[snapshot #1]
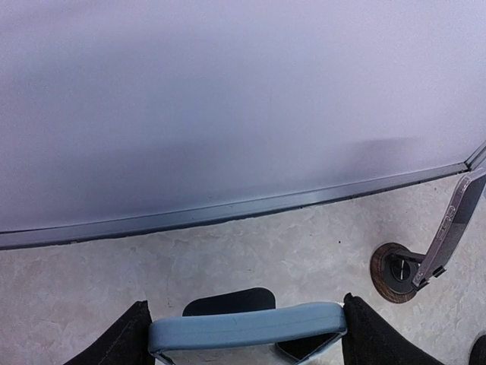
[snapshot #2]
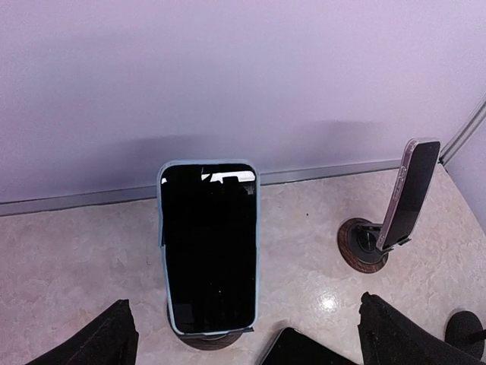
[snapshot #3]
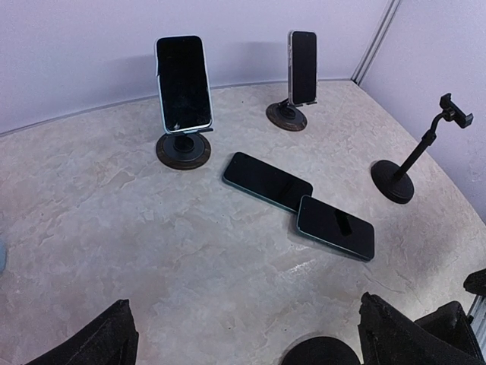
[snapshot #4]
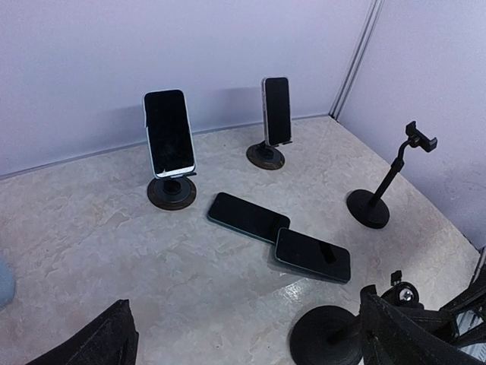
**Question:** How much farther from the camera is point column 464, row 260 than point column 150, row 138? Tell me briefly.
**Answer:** Roughly 103 mm farther from the camera.

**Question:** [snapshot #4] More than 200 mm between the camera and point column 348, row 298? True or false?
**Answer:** True.

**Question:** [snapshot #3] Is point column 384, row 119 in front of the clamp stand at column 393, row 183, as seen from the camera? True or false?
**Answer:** False.

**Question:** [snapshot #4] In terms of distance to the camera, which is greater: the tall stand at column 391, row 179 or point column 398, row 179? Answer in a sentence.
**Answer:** That's point column 398, row 179.

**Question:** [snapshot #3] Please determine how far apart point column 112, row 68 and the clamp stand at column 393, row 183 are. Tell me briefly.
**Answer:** Somewhere around 611 mm.

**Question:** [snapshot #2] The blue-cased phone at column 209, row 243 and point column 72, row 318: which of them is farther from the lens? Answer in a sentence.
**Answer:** It would be point column 72, row 318.

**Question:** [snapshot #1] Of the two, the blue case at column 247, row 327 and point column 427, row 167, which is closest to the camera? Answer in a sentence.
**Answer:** That's the blue case at column 247, row 327.

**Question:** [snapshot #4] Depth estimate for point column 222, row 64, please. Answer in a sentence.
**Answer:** I'd say 590 mm.

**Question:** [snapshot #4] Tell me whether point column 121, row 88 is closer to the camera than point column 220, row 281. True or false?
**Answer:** False.

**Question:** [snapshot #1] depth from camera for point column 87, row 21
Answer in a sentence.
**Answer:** It's 135 mm away.

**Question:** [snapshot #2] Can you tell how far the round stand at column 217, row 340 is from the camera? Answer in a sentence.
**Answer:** I'd say 259 mm.

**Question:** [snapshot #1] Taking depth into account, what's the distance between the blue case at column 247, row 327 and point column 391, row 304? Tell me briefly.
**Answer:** 330 mm or so.

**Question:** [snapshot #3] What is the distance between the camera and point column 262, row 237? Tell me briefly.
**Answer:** About 375 mm from the camera.

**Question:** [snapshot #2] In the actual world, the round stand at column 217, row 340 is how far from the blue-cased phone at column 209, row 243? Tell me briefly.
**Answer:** Approximately 144 mm.

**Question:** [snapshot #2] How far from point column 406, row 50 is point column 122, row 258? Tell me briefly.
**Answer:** Estimated: 473 mm.

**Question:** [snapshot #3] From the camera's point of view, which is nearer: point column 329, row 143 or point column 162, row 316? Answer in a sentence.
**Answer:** Pretty sure it's point column 162, row 316.

